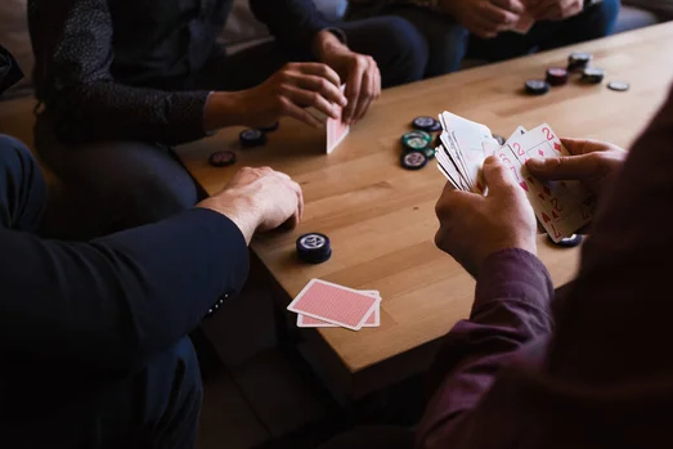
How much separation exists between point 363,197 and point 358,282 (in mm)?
284

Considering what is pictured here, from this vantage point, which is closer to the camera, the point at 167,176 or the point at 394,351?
the point at 394,351

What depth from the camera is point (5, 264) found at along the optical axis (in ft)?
2.68

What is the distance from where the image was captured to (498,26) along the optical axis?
205 centimetres

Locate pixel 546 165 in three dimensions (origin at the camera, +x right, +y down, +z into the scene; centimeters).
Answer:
(32, -9, 107)

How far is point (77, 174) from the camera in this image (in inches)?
62.6

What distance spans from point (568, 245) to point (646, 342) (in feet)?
2.68

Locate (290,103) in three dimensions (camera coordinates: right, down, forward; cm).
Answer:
(-10, -26, 151)

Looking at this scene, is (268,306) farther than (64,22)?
Yes

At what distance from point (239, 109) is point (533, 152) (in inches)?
27.5

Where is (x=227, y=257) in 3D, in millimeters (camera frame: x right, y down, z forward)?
(-159, 49, 1030)

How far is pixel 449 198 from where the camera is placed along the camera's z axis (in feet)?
3.25

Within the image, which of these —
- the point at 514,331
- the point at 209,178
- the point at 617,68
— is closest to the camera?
the point at 514,331

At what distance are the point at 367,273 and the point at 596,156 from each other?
1.32 feet

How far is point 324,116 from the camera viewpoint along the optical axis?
5.16 feet

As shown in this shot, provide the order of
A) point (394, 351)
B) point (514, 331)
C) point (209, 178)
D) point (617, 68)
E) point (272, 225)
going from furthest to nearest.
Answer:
1. point (617, 68)
2. point (209, 178)
3. point (272, 225)
4. point (394, 351)
5. point (514, 331)

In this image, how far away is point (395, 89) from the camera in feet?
6.06

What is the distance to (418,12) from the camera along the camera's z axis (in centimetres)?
229

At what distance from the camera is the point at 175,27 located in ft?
5.95

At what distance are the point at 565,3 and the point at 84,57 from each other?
137 cm

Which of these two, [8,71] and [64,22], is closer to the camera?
[8,71]

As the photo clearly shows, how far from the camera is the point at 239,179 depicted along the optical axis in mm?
1268

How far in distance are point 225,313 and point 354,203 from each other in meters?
0.79
